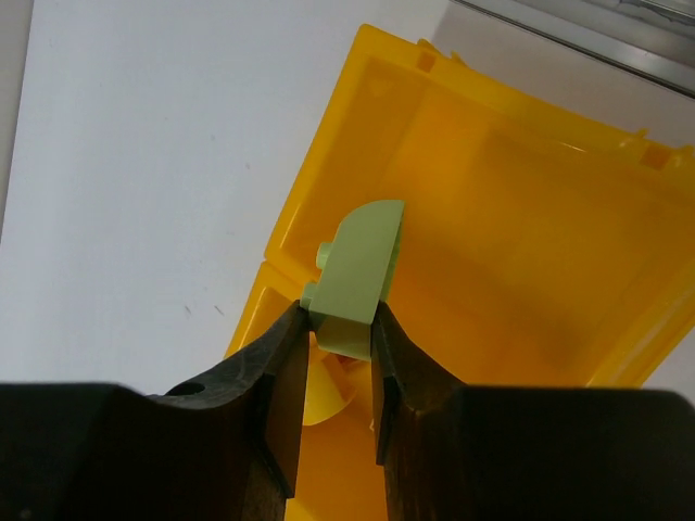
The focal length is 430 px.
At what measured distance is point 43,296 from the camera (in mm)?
471

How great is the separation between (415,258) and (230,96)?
0.595 feet

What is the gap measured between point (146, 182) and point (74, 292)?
17.0 cm

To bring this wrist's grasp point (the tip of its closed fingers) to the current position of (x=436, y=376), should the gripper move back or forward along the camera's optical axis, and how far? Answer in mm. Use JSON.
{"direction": "back", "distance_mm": 66}

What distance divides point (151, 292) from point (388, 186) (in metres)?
0.250

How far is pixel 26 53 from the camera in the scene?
417 millimetres

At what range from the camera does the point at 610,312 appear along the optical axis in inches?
8.51

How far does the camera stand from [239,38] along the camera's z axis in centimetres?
29.9

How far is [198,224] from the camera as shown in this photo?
13.56 inches

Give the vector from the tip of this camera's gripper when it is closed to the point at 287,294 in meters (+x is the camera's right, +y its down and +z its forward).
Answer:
(-0.029, 0.000, 0.066)

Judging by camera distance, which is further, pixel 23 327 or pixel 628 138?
pixel 23 327

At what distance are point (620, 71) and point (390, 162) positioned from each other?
124 mm

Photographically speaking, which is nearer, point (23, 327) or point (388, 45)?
point (388, 45)

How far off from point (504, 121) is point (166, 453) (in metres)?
0.158

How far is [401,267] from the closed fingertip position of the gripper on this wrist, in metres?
0.122

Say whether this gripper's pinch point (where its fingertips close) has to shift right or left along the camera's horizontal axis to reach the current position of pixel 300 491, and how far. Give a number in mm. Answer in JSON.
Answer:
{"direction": "left", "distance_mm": 26}

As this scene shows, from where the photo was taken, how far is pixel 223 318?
0.347 meters

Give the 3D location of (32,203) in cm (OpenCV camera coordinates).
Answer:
(-35.0, -5.8, 45.4)

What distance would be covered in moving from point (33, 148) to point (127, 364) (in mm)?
246

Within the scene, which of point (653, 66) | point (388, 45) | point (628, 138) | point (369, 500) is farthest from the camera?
point (369, 500)

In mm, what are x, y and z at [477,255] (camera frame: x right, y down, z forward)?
(69, -1, 245)

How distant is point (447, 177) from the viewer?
24.6 cm

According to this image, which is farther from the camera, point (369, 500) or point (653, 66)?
point (369, 500)

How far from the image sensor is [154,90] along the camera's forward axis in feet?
1.133

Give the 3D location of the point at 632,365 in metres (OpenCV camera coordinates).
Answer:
(0.115, 0.045, 0.176)

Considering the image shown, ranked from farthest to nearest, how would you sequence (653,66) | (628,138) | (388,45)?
1. (653,66)
2. (388,45)
3. (628,138)

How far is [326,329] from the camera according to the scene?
0.138 metres
